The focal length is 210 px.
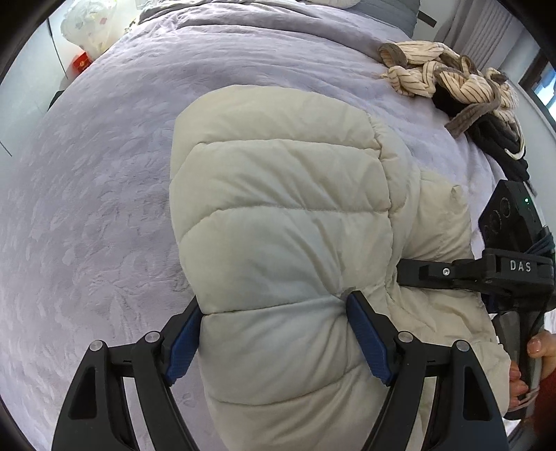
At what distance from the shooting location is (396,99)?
0.345m

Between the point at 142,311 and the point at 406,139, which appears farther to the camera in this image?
the point at 406,139

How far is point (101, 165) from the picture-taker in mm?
202

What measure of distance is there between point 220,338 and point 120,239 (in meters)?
0.165

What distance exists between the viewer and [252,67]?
278mm

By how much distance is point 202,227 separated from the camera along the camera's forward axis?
9.3 centimetres

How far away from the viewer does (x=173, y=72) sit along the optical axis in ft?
0.923

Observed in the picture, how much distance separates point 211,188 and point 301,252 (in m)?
0.050

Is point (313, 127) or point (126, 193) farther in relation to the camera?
point (126, 193)

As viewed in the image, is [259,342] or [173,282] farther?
[173,282]

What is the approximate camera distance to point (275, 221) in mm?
94

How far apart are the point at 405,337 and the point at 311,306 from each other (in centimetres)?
4.8

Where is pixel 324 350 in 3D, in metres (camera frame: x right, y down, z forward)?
(0.022, 0.056, 0.094)

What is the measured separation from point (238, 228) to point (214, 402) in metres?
0.100

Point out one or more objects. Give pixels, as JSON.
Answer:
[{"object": "lavender bedspread", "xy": [90, 222]}, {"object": "small red box", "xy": [80, 62]}, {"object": "white plastic bag", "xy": [88, 29]}]

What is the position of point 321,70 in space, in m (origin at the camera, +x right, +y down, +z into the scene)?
(0.086, -0.347, 0.342)

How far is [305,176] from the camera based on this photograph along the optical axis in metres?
0.101

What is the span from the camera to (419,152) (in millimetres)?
275
